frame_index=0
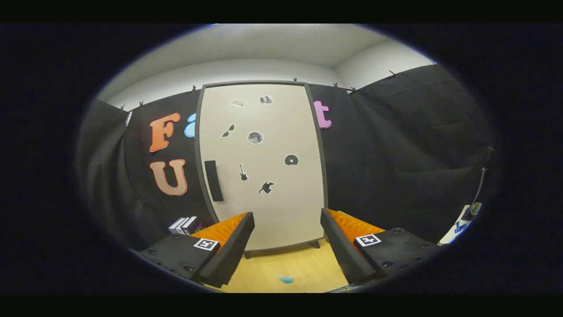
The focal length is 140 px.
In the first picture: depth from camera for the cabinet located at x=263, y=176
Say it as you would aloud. four hundred twenty-one millimetres
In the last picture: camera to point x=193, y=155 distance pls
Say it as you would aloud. eight hundred ninety-eight millimetres
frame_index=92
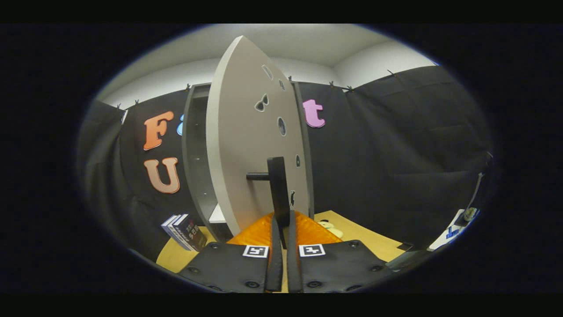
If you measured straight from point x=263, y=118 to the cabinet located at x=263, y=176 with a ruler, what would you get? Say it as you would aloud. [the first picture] two hundred three millimetres
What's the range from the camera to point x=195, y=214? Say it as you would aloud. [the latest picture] seven hundred fifty-seven millimetres
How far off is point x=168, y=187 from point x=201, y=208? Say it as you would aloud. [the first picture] three hundred thirty-four millimetres
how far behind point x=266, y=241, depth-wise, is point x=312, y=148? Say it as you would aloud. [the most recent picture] one thousand nine millimetres
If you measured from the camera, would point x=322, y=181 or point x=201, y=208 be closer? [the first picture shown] point x=322, y=181
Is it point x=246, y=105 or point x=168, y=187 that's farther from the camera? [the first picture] point x=168, y=187
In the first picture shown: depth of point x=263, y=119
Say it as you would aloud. four hundred twenty-four millimetres
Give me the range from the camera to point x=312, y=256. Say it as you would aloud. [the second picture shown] sixty-five millimetres
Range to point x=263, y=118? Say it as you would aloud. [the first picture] four hundred twenty-four millimetres
